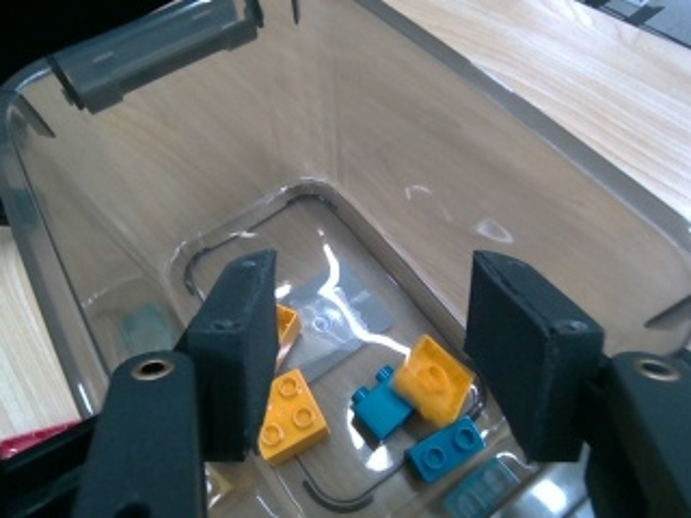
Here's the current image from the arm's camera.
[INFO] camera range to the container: 0.262 metres
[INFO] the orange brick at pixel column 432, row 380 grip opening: 0.031 metres
